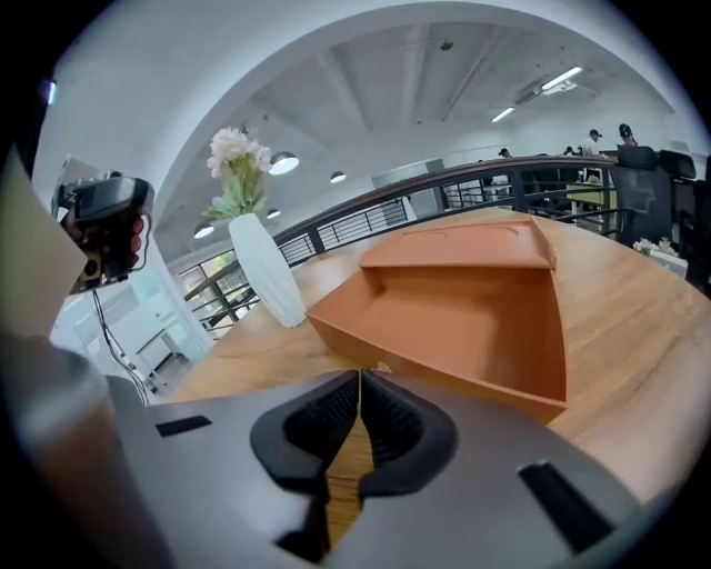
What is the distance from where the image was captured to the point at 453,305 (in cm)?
20.4

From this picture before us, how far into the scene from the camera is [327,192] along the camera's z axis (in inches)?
222.04

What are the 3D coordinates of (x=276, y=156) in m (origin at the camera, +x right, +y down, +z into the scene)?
(-1.360, -2.124, 2.164)

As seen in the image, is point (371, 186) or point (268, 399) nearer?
point (268, 399)

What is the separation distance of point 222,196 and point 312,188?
6.284 m

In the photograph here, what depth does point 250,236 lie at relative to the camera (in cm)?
24.2

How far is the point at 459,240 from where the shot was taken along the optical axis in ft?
0.716

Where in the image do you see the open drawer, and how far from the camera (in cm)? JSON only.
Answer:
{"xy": [466, 322], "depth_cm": 17.5}

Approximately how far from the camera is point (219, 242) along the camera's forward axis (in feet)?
15.928

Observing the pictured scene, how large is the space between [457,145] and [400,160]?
6.907ft

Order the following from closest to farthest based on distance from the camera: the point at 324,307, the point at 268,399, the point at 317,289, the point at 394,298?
the point at 268,399, the point at 324,307, the point at 394,298, the point at 317,289

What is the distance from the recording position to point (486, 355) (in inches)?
5.16

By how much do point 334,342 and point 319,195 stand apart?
659.3 cm

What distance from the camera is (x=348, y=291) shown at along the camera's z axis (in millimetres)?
259

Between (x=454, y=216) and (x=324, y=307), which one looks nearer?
(x=324, y=307)

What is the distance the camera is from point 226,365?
0.884ft

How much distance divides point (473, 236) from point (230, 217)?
1.272ft

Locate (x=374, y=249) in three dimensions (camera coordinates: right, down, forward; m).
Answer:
(0.026, -0.066, 0.292)
